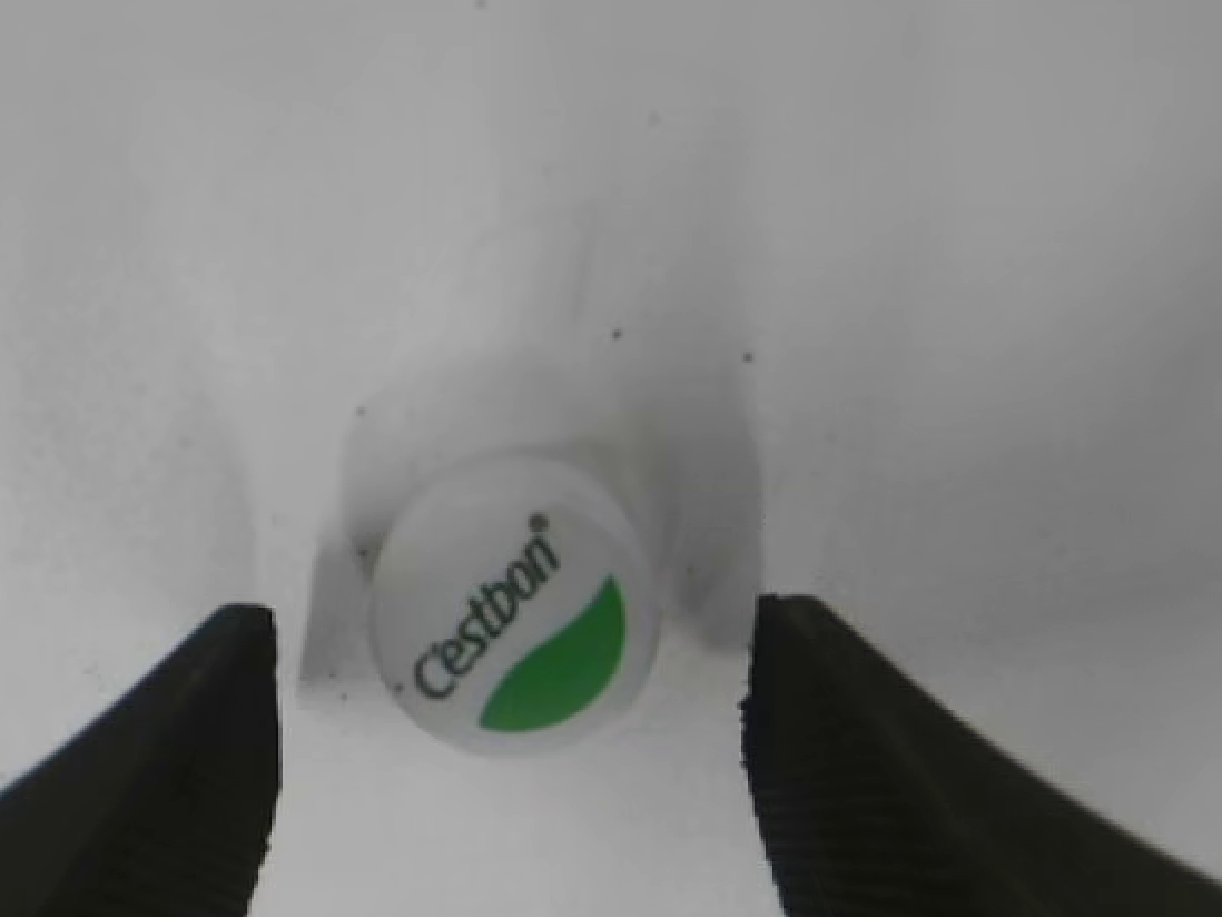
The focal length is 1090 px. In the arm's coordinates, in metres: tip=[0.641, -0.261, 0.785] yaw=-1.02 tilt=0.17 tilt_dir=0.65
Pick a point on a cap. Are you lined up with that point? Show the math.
Cap: pixel (513, 622)
Where the gripper would land: (520, 685)
Error right in the image ≈ 0.000 m
Error up in the image ≈ 0.013 m
Image right, in the arm's axes = (cos(yaw), sin(yaw)) = (cos(-1.02), sin(-1.02)) = (0.523, -0.852)
Image up, in the arm's axes = (-sin(yaw), cos(yaw)) = (0.852, 0.523)
Move = error right × image right + error up × image up = 0.000 × (0.523, -0.852) + 0.013 × (0.852, 0.523) = (0.011, 0.007) m
Goal = tip + move = (0.641, -0.261) + (0.011, 0.007) = (0.652, -0.254) m
Length of the move = √(0.011² + 0.007²) = 0.013 m
Lined up (within 0.02 m)? 0.013 < 0.02, so yes
